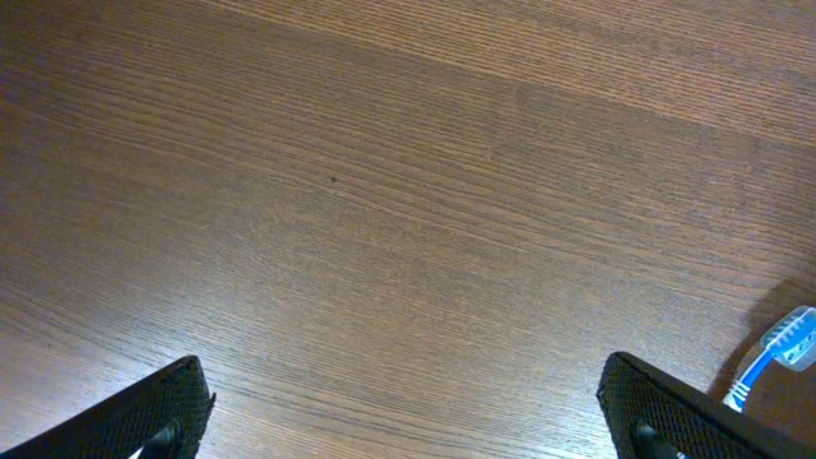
Looking at this photo, what's the depth of the toothbrush?

25 cm.

Left or right of the claw is the toothbrush?

Right.

